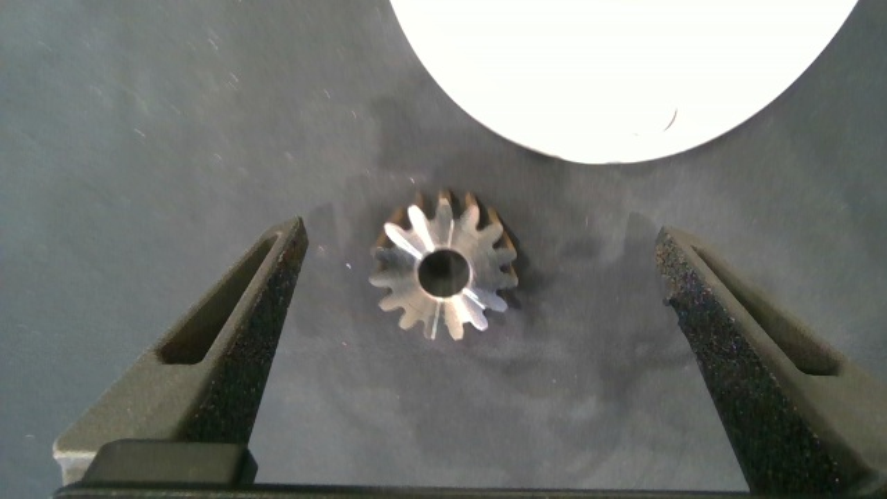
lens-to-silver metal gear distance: 13 cm
